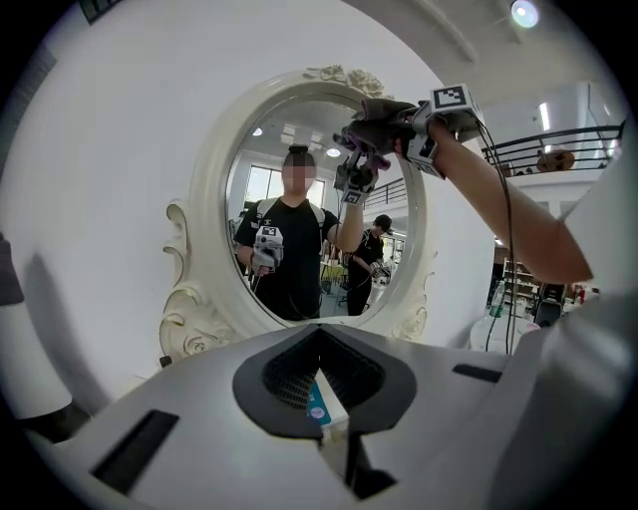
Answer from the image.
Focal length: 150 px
How far back from the lens is the spot at (427, 191)?
A: 1494 millimetres
B: 163 millimetres
C: 714 millimetres
D: 342 millimetres

D

What's the distance from my viewpoint to the spot at (445, 227)?
A: 757 millimetres
B: 386 millimetres

B

I need to know if the spot at (190, 184) is closer than 300 millimetres to the camera.
A: Yes
B: No

A

